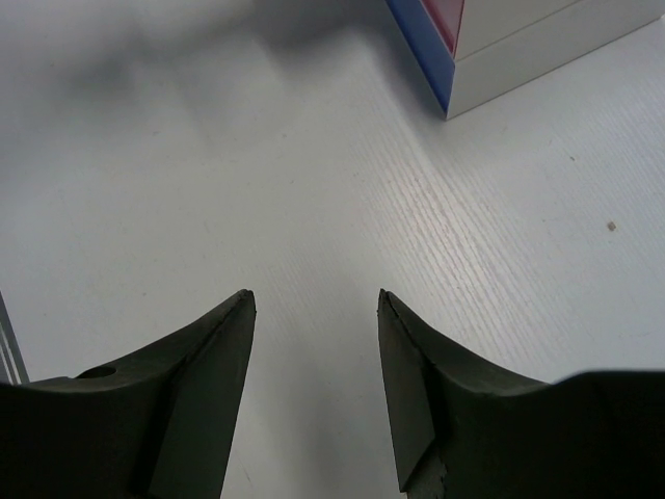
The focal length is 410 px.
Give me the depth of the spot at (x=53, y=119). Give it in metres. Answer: 0.389 metres or so.
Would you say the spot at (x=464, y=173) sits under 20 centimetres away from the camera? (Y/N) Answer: N.
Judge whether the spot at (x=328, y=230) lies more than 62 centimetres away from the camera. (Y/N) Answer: N.
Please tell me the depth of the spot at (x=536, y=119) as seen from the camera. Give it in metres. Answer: Roughly 0.303 metres from the viewpoint.
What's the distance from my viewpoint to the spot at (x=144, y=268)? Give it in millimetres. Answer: Around 350 millimetres.
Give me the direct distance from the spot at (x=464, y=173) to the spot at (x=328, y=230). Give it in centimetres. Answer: Around 11.3 centimetres.
